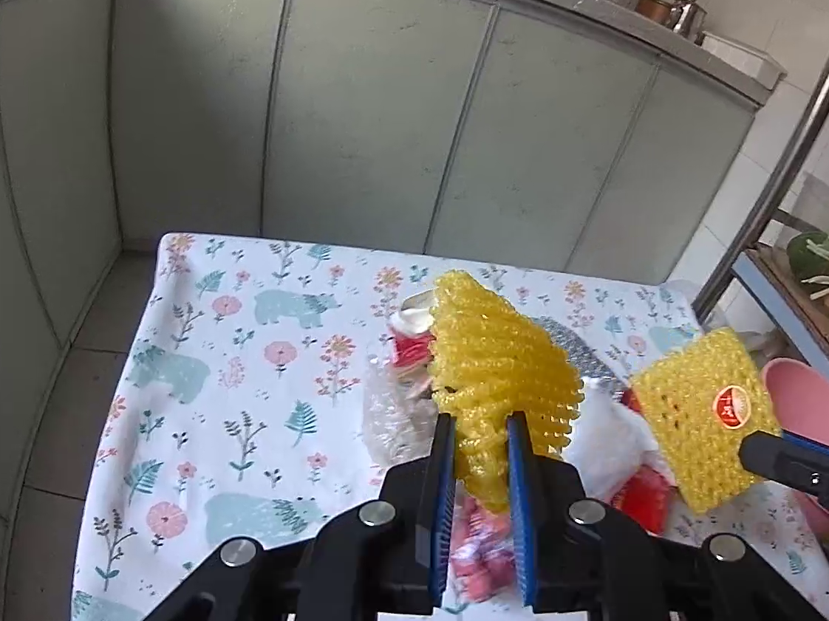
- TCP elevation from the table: 127 mm
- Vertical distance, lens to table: 236 mm
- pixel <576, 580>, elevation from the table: 166 mm
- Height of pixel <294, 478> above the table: 0 mm
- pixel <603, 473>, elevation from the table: 37 mm
